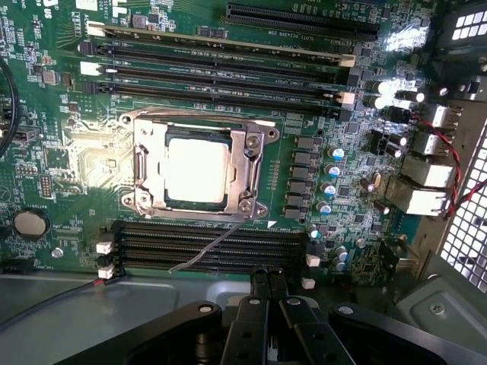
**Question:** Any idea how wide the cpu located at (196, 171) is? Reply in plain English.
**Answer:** The physical width of the cpu located at (196, 171) comes out to 4.2 cm.

